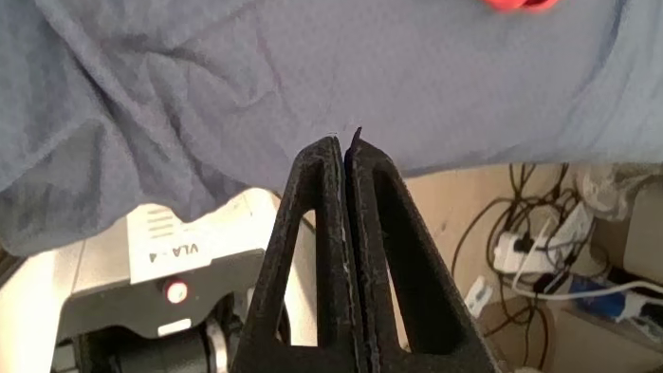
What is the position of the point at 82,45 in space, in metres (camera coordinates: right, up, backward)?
(-0.111, 0.063, -0.264)

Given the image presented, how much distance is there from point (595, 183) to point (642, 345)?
368mm

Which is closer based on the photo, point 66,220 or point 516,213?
point 66,220

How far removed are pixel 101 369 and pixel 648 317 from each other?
1.254 m

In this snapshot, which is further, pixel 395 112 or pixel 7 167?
pixel 395 112

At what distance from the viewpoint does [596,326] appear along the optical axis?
57.81 inches

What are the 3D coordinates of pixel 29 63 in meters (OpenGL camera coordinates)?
(-0.135, 0.055, -0.265)

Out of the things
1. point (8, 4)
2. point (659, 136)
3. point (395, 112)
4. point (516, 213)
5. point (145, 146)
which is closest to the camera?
point (8, 4)

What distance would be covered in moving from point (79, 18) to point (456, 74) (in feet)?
0.866

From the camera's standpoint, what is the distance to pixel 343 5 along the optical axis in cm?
36.2

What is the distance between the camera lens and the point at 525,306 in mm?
1462

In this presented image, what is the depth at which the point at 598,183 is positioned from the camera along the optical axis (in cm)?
144.6

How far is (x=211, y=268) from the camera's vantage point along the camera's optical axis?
74.2cm

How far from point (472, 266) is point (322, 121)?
1.004 m

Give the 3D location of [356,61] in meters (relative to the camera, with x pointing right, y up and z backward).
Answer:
(0.014, 0.078, -0.385)

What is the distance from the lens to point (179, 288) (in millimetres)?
721

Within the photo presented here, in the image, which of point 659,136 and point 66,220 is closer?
point 66,220

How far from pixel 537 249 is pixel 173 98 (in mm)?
1219

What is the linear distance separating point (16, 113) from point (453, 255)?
1117mm

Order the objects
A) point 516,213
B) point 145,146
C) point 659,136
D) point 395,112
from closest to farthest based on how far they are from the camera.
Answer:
point 145,146 < point 395,112 < point 659,136 < point 516,213

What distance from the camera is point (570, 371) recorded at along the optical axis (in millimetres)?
1519

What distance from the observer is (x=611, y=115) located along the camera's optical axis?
0.571 m

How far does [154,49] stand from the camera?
29.9cm
